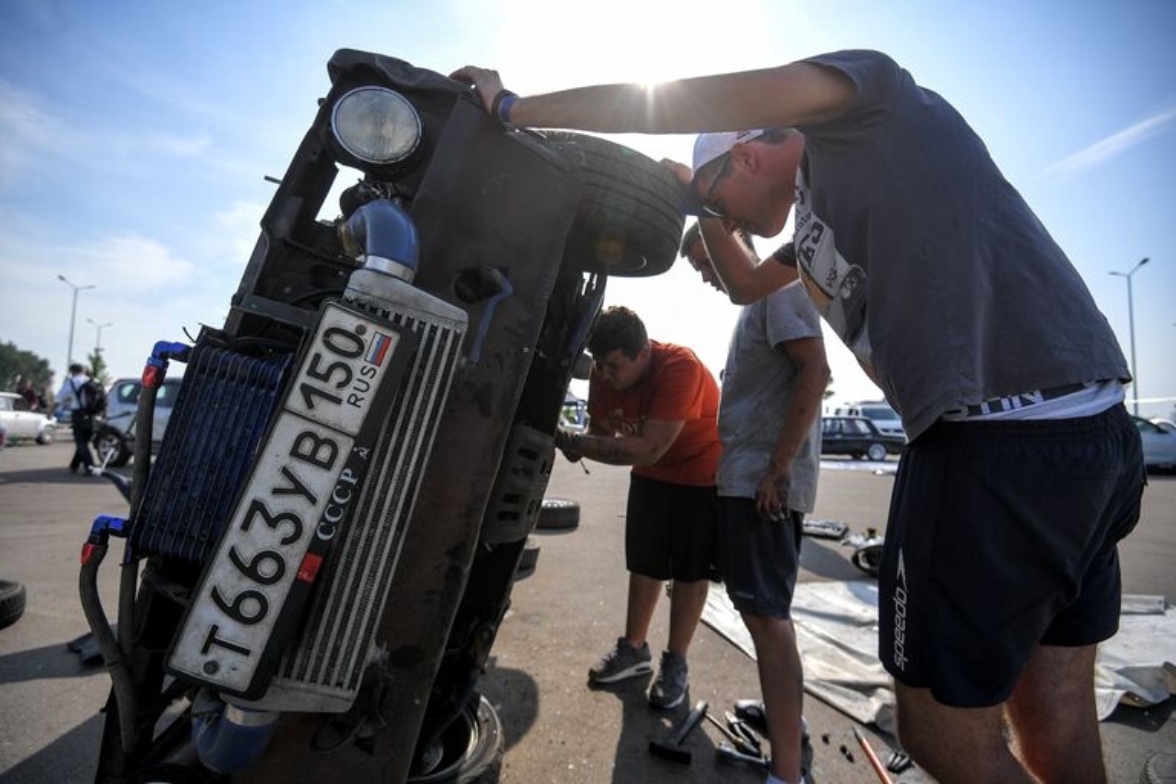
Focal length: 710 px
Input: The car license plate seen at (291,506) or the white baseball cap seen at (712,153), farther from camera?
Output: It's the white baseball cap.
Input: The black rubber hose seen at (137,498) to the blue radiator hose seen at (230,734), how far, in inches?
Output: Best guess: 14.3 inches.
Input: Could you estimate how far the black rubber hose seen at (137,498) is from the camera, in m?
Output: The black rubber hose seen at (137,498) sits about 1.028 meters away.
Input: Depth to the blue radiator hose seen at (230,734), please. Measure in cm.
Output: Estimated at 91.6 centimeters.
